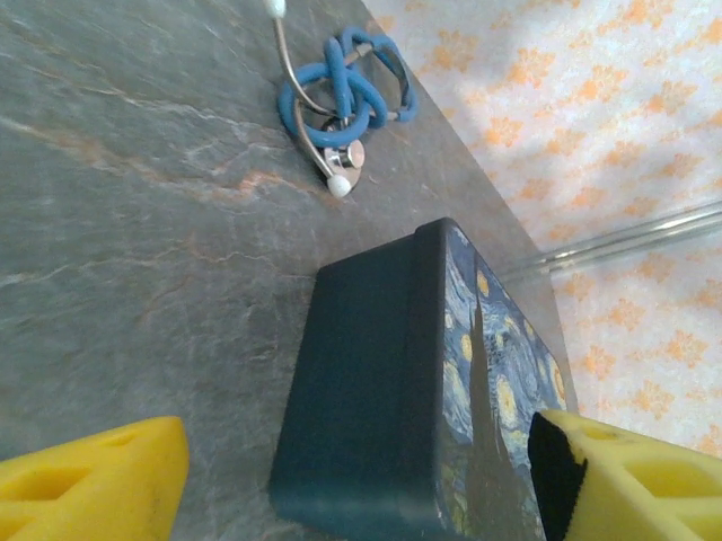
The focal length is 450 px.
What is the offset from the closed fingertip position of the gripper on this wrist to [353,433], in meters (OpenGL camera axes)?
(-0.002, -0.022, -0.061)

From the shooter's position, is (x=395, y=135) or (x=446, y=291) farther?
(x=395, y=135)

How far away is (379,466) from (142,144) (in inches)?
5.68

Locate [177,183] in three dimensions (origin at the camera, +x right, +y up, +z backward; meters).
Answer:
(-0.071, 0.035, -0.177)

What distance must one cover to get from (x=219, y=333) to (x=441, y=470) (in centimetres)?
9.6

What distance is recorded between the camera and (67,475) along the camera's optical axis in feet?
0.239

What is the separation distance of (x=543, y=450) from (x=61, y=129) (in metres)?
0.167

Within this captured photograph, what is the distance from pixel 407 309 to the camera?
175 millimetres

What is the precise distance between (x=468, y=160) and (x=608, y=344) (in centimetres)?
43.0

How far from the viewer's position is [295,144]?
25.2 cm

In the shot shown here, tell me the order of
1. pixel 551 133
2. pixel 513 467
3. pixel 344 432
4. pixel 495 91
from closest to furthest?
1. pixel 344 432
2. pixel 513 467
3. pixel 495 91
4. pixel 551 133

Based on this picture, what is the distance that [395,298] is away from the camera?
183 millimetres

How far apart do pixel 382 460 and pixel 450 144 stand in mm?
431

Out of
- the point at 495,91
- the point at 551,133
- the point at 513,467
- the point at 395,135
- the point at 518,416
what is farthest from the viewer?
the point at 551,133

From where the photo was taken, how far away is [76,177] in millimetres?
144

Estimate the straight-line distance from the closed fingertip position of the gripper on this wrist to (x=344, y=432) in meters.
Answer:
0.068

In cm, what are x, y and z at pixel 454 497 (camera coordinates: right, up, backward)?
(3.0, -6.8, -13.2)

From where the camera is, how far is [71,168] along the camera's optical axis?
143 millimetres

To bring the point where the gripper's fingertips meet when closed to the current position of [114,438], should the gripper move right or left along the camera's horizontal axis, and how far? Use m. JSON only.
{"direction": "left", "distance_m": 0.045}

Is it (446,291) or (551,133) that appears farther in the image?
(551,133)

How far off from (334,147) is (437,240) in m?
0.099

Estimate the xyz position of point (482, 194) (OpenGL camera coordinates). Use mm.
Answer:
(159, 97, -557)

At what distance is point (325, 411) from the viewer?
17.0 centimetres

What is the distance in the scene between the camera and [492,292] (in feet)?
0.721

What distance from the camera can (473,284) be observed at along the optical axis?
20.1 cm

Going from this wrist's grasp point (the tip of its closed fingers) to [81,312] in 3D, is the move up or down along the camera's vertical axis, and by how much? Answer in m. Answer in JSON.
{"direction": "up", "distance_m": 0.022}

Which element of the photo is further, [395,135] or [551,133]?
[551,133]
